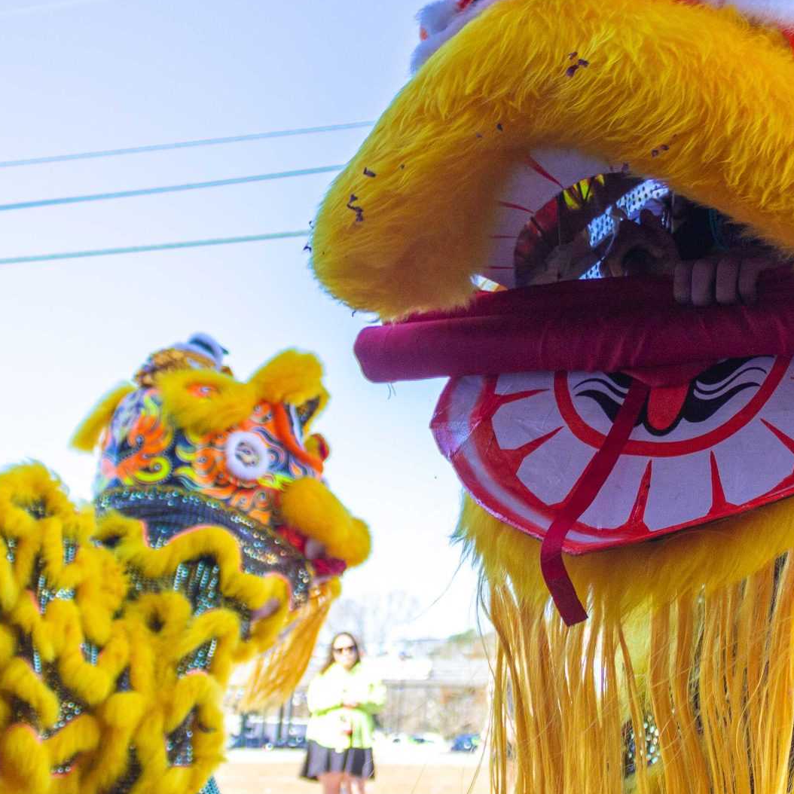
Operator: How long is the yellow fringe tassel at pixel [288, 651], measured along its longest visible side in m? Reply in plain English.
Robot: Roughly 0.27 m at its longest.
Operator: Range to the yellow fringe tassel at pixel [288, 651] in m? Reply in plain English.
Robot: 3.95 m, roughly.
